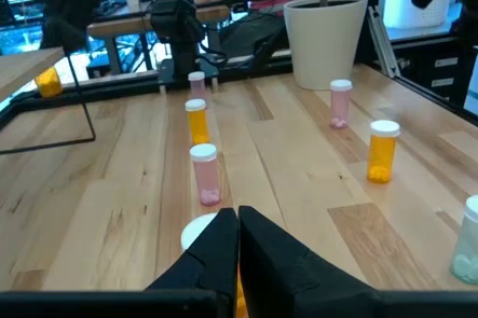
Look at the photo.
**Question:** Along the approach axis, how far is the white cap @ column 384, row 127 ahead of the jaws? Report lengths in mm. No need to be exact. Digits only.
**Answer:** 233

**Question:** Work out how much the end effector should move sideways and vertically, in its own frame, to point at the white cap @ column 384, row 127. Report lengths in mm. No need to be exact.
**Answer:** 166 right, then 29 down

